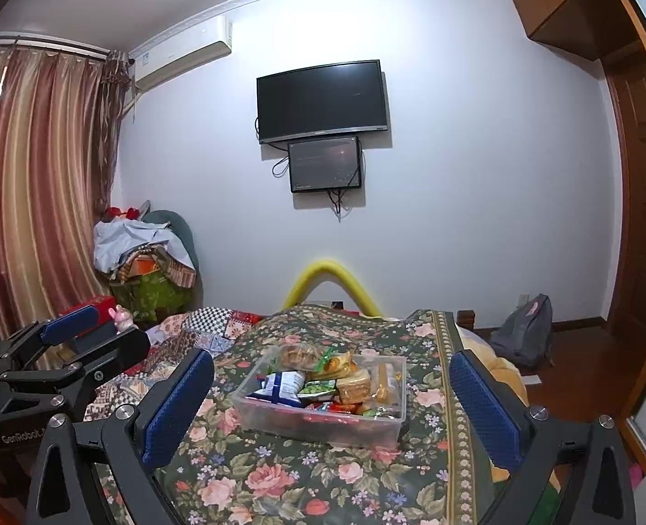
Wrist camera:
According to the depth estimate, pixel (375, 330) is 0.811 meters from the camera.
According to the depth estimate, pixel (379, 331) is 0.758 meters from the camera.
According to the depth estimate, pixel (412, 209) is 1.499 meters from the camera.
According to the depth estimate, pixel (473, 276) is 1.513 meters from the camera.
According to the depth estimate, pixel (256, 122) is 1.538 meters from the camera.
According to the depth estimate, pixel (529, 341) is 1.154 meters from the camera.
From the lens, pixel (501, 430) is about 0.067 meters away.
